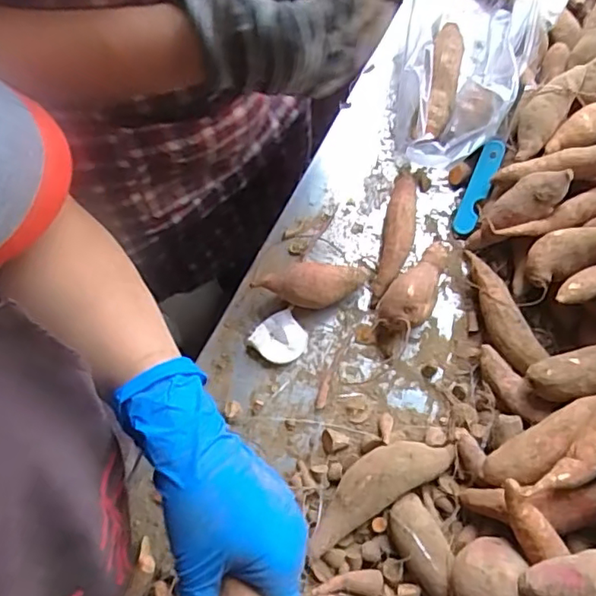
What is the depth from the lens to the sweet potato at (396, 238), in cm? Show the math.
Opposite edges: (401, 170), (375, 305)
Real size across the line of sight ≈ 12.6 cm
Size in pixels = sqrt((401 - 375)^2 + (305 - 170)^2) = 137 px
Focal length ≈ 580 px
Depth = focal length * real size / size in pixels = 580 * 12.6 / 137 = 53.3 cm
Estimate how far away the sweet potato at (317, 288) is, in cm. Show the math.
Opposite edges: (250, 285), (369, 273)
Real size across the line of sight ≈ 10.5 cm
Size in pixels = sqrt((369 - 250)^2 + (285 - 273)^2) = 120 px
Depth = focal length * real size / size in pixels = 580 * 10.5 / 120 = 50.8 cm
